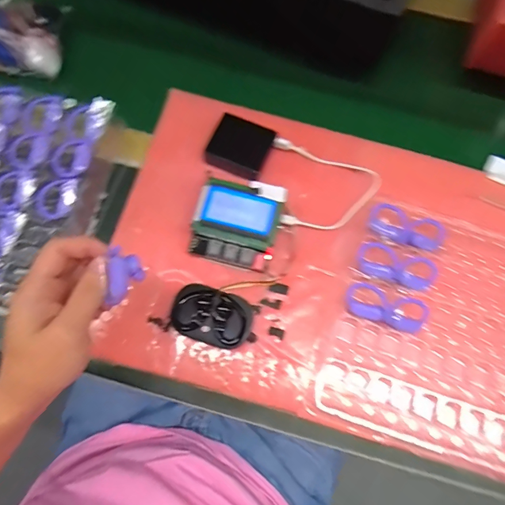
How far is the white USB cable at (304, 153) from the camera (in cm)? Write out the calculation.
Endpoints: (274, 140), (379, 188)
Physical span ≈ 13.9 cm
Apparent span = sqrt((379 - 274)^2 + (188 - 140)^2) = 115 px
Focal length ≈ 390 px
Depth = focal length * physical span / apparent span = 390 * 13.9 / 115 = 47.1 cm
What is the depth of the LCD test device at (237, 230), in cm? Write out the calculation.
Endpoints: (253, 181), (233, 265)
Physical span ≈ 9.8 cm
Apparent span = sqrt((253 - 233)^2 + (265 - 181)^2) = 86 px
Depth = focal length * physical span / apparent span = 390 * 9.8 / 86 = 44.4 cm
